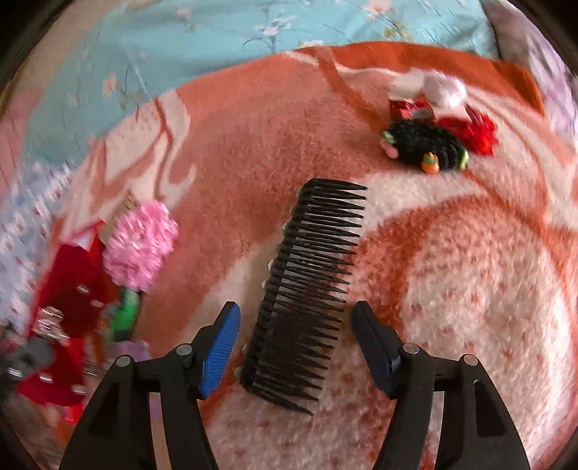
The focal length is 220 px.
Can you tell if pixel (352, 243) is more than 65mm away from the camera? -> yes
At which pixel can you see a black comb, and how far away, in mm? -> (311, 289), 122mm
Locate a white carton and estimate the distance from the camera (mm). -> not in view
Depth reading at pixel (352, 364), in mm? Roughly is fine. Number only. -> 97
